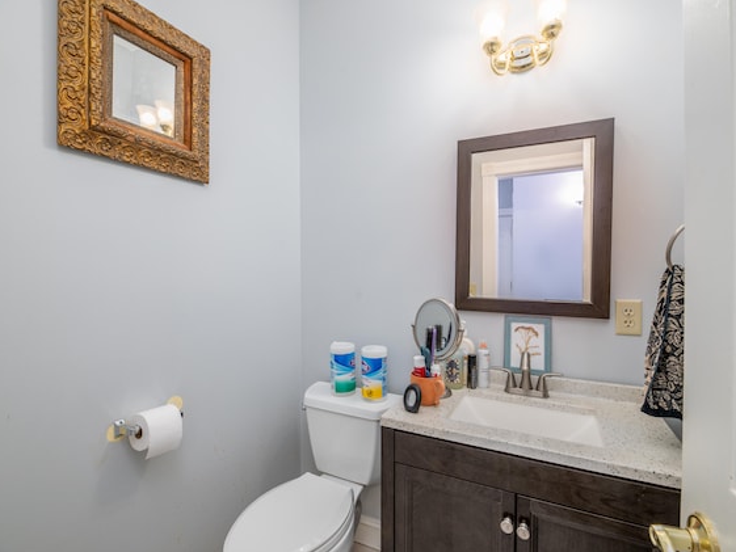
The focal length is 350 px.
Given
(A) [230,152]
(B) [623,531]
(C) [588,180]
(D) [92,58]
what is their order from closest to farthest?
(B) [623,531] → (D) [92,58] → (C) [588,180] → (A) [230,152]

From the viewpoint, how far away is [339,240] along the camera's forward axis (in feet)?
5.45

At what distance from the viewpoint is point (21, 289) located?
887mm

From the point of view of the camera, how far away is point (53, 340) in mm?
938

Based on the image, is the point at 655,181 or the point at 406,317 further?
the point at 406,317

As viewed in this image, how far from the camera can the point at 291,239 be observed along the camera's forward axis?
171 cm

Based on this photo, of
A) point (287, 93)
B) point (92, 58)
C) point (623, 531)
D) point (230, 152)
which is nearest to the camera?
point (623, 531)

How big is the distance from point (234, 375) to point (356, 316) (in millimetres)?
570

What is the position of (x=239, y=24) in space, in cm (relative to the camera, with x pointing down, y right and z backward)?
(-102, -52, -143)

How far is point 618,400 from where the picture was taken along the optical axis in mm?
1140

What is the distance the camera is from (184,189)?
4.07ft

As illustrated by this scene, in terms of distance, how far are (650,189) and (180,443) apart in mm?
1787

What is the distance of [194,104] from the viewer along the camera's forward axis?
1.23 metres

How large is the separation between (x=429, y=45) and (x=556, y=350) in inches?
52.5

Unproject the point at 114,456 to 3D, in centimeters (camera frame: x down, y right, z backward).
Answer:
(53, -74, -105)

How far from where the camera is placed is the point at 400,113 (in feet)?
4.96

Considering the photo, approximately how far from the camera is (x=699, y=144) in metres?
0.46

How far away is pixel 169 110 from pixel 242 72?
1.38 ft

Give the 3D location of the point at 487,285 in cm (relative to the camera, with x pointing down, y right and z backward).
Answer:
(4, 48, -135)

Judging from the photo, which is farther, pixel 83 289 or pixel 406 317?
pixel 406 317

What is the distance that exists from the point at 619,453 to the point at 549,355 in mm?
452

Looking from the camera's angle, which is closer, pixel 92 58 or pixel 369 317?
pixel 92 58

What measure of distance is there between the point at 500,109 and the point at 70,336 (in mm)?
1587
